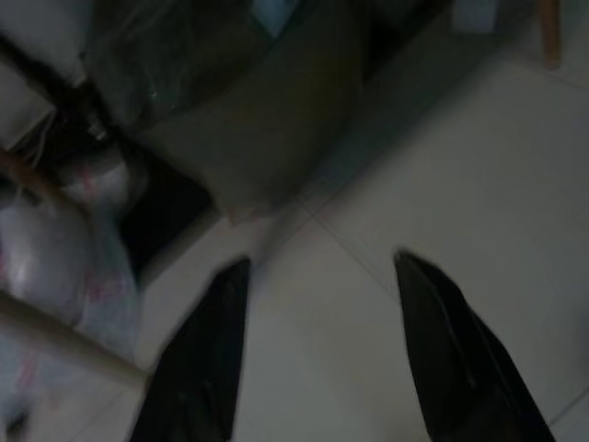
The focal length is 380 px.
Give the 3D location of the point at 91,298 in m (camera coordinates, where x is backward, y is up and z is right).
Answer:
(-0.826, -0.180, -0.454)

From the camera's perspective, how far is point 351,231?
78.0 cm

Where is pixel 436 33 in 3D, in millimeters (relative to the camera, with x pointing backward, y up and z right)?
(-898, 442, 336)

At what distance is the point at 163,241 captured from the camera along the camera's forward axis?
0.93 m

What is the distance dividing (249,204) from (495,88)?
0.58 meters

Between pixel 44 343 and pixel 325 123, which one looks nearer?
pixel 44 343

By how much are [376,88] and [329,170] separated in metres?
0.24

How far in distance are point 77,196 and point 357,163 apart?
0.71 m

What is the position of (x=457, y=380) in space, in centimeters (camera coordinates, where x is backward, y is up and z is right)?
(-7.1, -3.1, 3.1)

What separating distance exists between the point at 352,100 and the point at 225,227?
407mm

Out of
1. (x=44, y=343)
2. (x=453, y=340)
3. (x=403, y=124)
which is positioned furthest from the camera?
(x=403, y=124)

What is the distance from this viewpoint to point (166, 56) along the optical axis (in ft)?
1.79

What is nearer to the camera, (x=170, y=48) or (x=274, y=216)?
(x=170, y=48)

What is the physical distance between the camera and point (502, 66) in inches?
32.02

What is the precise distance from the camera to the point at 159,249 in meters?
0.92

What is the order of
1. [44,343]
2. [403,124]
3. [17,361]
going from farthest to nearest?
[403,124]
[17,361]
[44,343]

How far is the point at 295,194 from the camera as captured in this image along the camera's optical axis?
867mm

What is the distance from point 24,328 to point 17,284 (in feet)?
0.99

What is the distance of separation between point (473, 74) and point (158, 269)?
0.86 m

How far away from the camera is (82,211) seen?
2.994 ft

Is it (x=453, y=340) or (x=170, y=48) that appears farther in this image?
(x=170, y=48)

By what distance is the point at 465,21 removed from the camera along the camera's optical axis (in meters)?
0.86

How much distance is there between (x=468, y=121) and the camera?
31.30 inches
